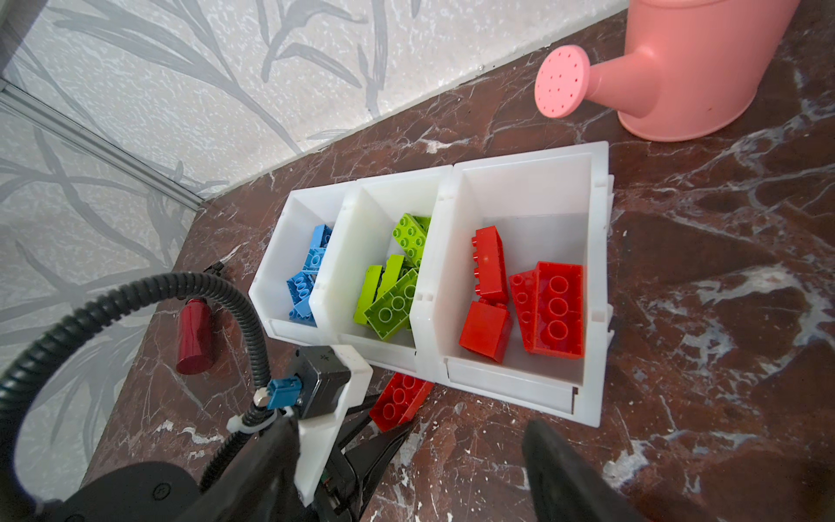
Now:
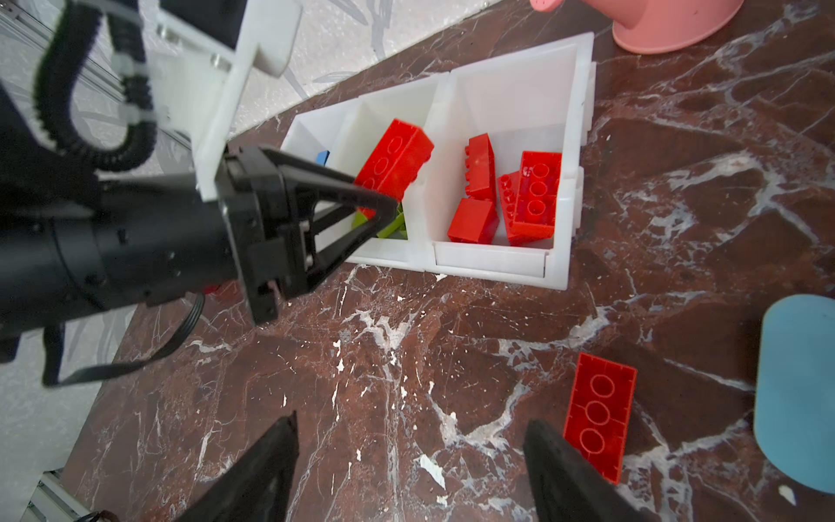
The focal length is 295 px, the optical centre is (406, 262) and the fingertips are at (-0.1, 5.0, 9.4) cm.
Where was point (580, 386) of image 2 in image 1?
out of view
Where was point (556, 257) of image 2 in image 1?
[586, 396]
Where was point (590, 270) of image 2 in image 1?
[620, 393]
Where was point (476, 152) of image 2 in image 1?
[484, 248]
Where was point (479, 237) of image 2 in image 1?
[494, 352]
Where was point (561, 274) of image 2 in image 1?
[593, 414]
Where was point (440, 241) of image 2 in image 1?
[452, 356]
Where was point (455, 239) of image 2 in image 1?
[468, 350]
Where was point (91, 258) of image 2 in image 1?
out of view
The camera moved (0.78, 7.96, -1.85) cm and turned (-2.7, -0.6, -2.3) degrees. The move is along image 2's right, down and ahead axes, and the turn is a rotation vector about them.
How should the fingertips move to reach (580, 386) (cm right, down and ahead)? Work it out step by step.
Match in image 1: out of view, so can't triangulate
Depth by eye ≈ 19.4 cm
Right of the camera ≈ 11.5 cm
Down from the camera ≈ 7.6 cm
From the fingertips = (right, down, depth) − fingertips = (11.5, 7.6, 19.4) − (-0.1, 5.0, 9.4) = (11.6, 2.6, 10.0) cm
Between the fingers? no
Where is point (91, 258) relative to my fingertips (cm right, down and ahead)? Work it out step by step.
Match in image 1: out of view, so can't triangulate
Depth by eye ≈ 12.1 cm
Right of the camera = (x − centre x) × depth ÷ focal length = (91 − 406) × 12.1 ÷ 295 = -12.9 cm
Down from the camera = (y − centre y) × depth ÷ focal length = (258 − 262) × 12.1 ÷ 295 = -0.2 cm
From the fingertips = (right, down, depth) − fingertips = (-12.9, -0.2, 12.1) − (-0.1, 5.0, 9.4) = (-12.8, -5.2, 2.7) cm
Between the fingers? no
